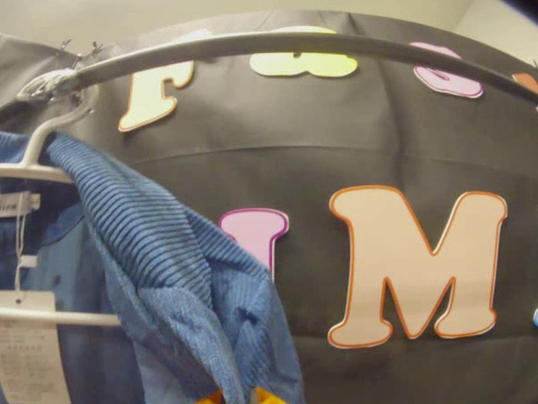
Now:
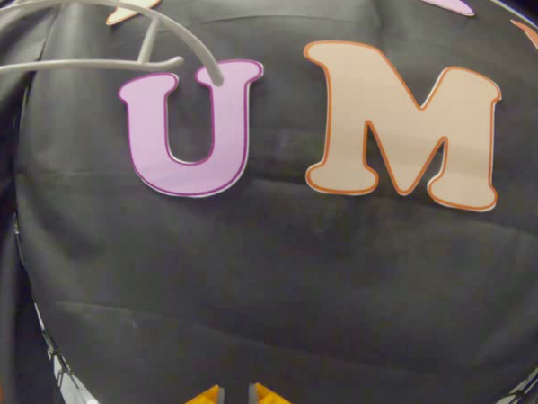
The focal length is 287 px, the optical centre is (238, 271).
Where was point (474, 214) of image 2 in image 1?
[475, 337]
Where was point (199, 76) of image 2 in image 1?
[224, 225]
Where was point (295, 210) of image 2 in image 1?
[316, 359]
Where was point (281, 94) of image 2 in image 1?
[305, 250]
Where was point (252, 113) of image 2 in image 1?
[278, 273]
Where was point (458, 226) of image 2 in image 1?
[461, 348]
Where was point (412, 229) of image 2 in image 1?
[420, 360]
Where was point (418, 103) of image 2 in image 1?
[432, 248]
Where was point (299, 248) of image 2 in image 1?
[320, 390]
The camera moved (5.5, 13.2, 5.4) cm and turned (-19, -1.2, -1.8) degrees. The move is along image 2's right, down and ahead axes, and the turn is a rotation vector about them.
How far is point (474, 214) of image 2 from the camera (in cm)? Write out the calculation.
Match in image 1: (475, 337)
Lens distortion: too large to triangulate
Estimated depth: about 36.4 cm
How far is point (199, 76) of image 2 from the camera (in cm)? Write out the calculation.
Match in image 1: (224, 225)
Lens distortion: too large to triangulate
Estimated depth: about 38.2 cm
